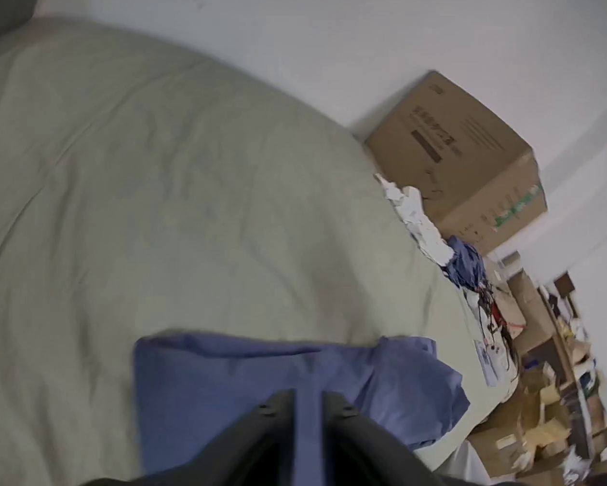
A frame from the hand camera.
- Between the spot at <523, 285> and the spot at <175, 265>, which is further from where the shot was taken?
= spot at <523, 285>
- camera to the spot at <141, 147> distance pls
Report lengths in m. Just the number.
= 0.335
- For the spot at <432, 258> and the spot at <406, 368>, how much farther from the camera is the first in m? Just the number.
= 0.468
- Are the camera and the spot at <495, 229> separated by more than 0.4 m?
= Yes.
